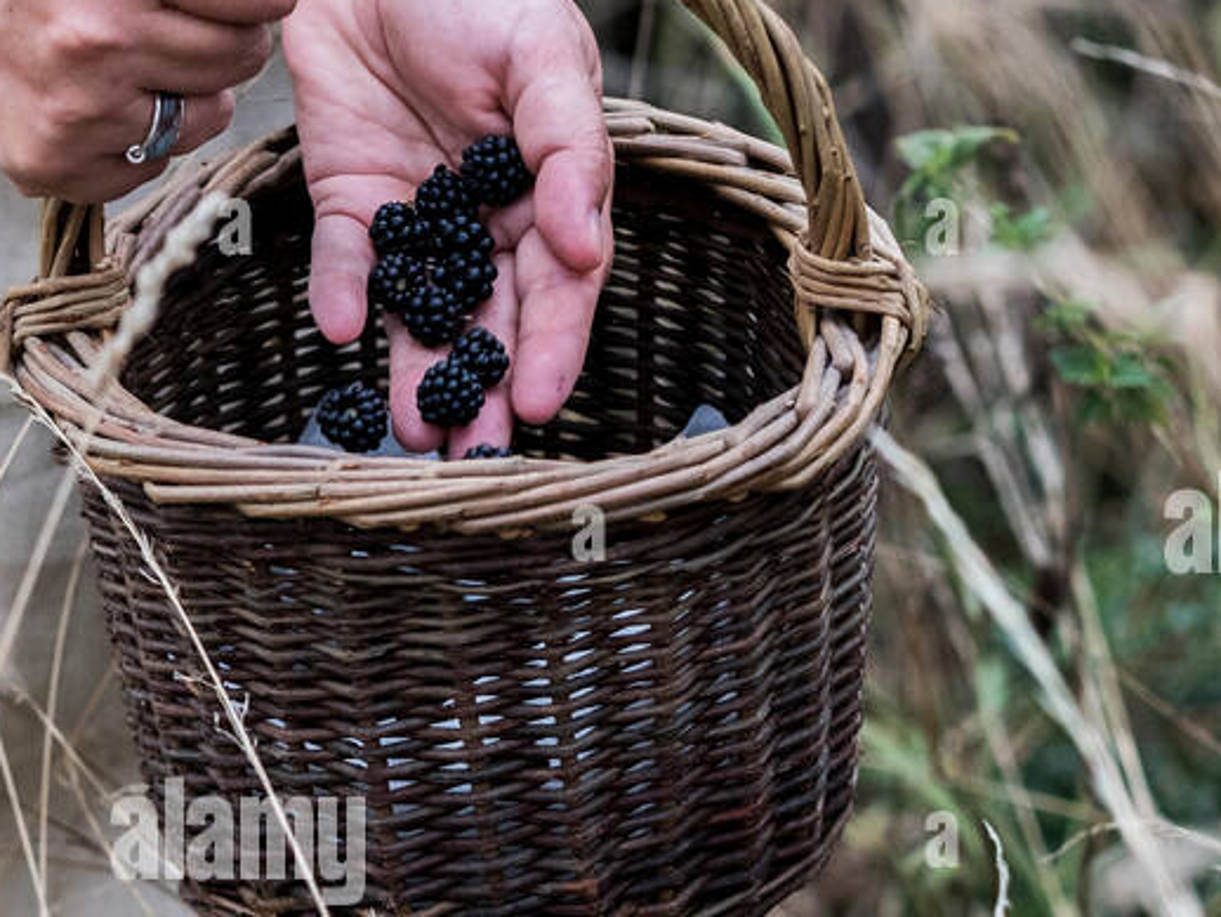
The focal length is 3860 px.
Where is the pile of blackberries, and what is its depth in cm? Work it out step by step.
Location: (437, 291)
Edges: (375, 449), (486, 135)
Size in the image = √((486 - 375)² + (449 - 135)²) = 333 px
True size ≈ 10.6 cm
Depth = focal length · true size / size in the image = 3860 · 10.6 / 333 = 122.9 cm
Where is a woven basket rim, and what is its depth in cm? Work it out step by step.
Location: (451, 496)
Edges: (12, 378), (908, 350)
Size in the image = √((908 - 12)² + (378 - 350)²) = 896 px
True size ≈ 25.4 cm
Depth = focal length · true size / size in the image = 3860 · 25.4 / 896 = 109.4 cm
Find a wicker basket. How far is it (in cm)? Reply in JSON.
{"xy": [505, 599], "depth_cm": 108.2}
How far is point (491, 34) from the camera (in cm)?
122.0
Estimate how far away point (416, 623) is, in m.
1.096
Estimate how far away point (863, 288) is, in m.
1.137
